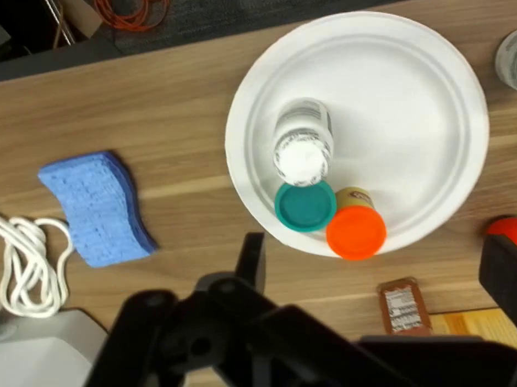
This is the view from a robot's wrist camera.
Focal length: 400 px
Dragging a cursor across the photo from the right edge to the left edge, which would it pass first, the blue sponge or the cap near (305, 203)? The cap.
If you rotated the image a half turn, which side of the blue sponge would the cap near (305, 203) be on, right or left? Left.
